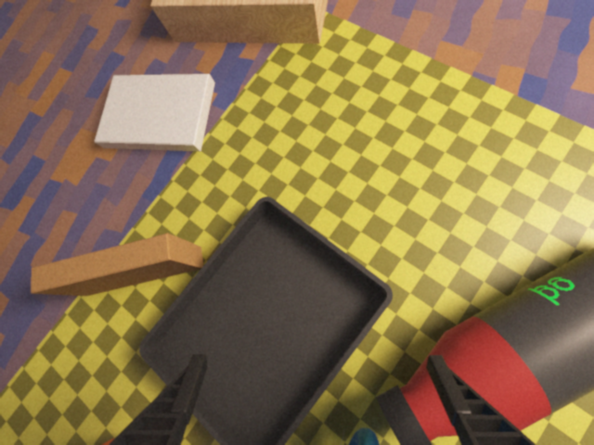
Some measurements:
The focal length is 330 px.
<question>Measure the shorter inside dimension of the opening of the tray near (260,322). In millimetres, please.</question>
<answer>99</answer>
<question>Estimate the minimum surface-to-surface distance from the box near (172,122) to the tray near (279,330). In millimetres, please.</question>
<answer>73</answer>
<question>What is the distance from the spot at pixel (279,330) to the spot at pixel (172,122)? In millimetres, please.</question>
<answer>177</answer>
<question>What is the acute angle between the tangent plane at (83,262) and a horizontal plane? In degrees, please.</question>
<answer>0</answer>
